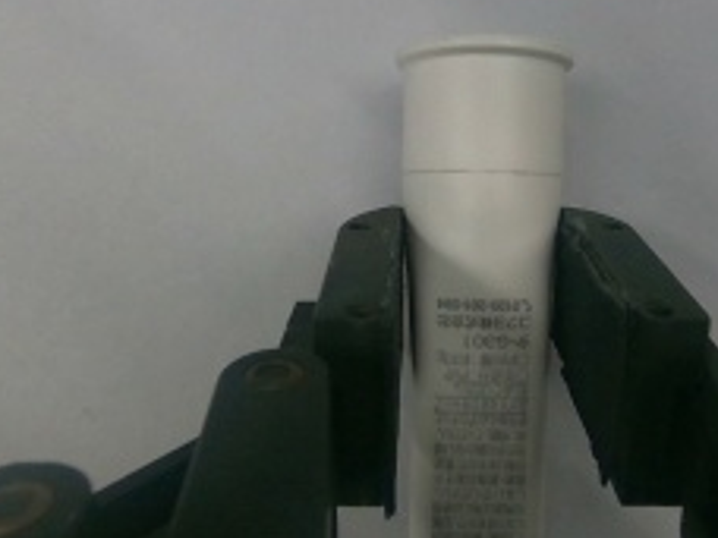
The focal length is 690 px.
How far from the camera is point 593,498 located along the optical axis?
0.388 ft

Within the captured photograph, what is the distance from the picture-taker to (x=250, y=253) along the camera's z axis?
12.2 centimetres

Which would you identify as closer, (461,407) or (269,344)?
(461,407)

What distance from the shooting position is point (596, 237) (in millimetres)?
82

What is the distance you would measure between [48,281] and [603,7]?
0.108 metres

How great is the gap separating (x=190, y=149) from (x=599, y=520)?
3.79 inches

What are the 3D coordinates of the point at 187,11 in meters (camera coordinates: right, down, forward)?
(-0.030, -0.045, 0.120)

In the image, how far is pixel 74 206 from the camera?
0.125 metres

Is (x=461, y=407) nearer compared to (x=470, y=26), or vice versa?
(x=461, y=407)

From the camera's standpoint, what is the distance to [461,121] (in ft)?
0.258

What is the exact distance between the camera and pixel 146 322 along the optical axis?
12.4 centimetres

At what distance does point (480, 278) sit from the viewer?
0.260 feet

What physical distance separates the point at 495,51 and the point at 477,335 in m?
0.033

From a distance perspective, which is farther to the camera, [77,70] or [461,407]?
[77,70]

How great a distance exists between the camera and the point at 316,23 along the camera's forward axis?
118mm

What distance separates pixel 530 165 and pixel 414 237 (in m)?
0.017

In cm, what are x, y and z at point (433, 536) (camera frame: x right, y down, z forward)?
(0.9, 3.1, 8.2)

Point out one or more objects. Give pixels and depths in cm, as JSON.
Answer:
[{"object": "white tube", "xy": [480, 165], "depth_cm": 7.8}]
